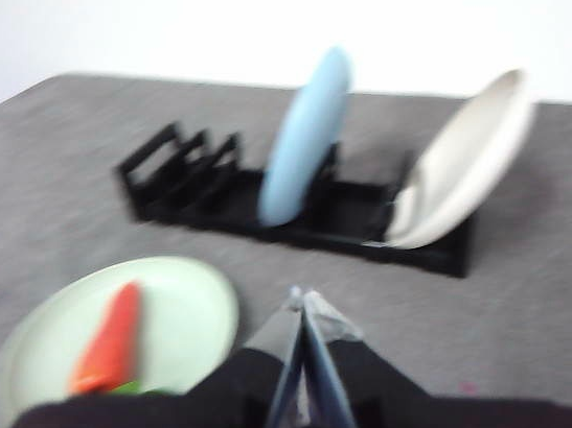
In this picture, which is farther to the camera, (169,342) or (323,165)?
(323,165)

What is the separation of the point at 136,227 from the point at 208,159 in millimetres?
126

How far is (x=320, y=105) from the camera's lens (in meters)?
0.412

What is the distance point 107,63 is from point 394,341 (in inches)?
33.30

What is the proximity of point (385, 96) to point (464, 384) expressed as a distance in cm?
53.9

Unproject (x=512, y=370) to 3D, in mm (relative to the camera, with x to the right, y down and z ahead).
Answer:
(182, 126, 374)

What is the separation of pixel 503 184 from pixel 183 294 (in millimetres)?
395

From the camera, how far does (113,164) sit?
2.352 feet

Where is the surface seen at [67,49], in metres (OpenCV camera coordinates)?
(-0.449, -0.339, 0.993)

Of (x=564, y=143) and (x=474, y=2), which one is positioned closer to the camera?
(x=564, y=143)

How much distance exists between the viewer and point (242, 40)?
838 millimetres

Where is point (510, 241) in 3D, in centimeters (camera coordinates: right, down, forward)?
(23.5, 2.9, 48.7)

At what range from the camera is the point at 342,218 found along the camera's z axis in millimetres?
542

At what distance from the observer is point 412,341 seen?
0.407 m

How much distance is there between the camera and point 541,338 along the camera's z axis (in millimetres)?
392

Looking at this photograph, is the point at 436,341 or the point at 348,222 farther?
the point at 348,222

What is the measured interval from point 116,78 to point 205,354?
76.0 centimetres

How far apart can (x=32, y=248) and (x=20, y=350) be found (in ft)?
0.555

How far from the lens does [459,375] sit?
14.82 inches

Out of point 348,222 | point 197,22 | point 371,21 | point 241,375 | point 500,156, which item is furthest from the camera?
point 197,22

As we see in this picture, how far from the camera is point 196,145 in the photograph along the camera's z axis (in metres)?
0.588

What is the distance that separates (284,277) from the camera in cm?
48.9

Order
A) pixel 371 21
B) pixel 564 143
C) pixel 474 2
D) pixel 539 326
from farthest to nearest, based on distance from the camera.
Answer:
pixel 371 21, pixel 474 2, pixel 564 143, pixel 539 326
